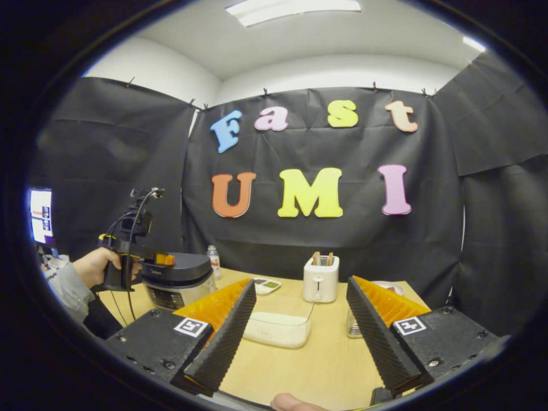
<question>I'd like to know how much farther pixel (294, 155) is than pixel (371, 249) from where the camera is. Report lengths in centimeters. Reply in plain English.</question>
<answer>23.5 cm behind.</answer>
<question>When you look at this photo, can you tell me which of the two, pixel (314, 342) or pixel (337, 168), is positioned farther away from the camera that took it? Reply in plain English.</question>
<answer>Pixel (337, 168), by depth.</answer>
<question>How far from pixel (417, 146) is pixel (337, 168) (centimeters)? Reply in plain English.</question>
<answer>Around 52.2 cm, point to point.</answer>
